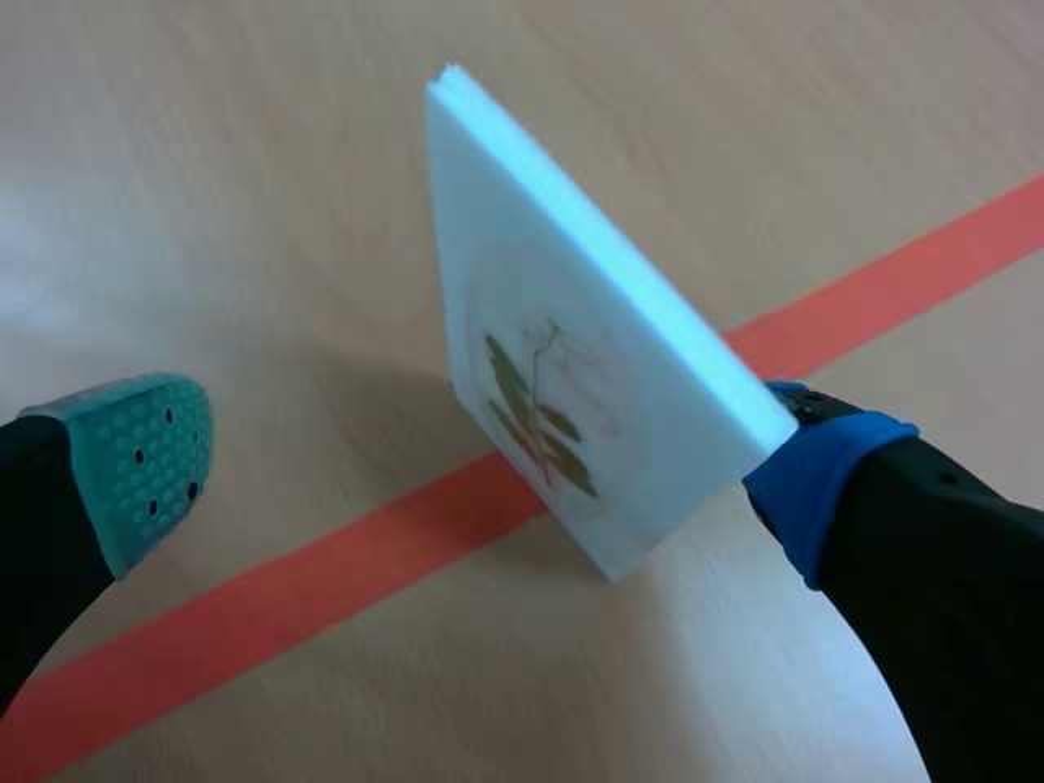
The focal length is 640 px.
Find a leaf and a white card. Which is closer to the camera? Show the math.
Leaf: at (563, 460), depth ≈ 12.5 cm
White card: at (596, 379), depth ≈ 8.9 cm
Comparison: 8.9 < 12.5
Closer: white card
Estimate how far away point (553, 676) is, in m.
0.147
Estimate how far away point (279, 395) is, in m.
0.171
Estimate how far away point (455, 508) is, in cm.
16.1
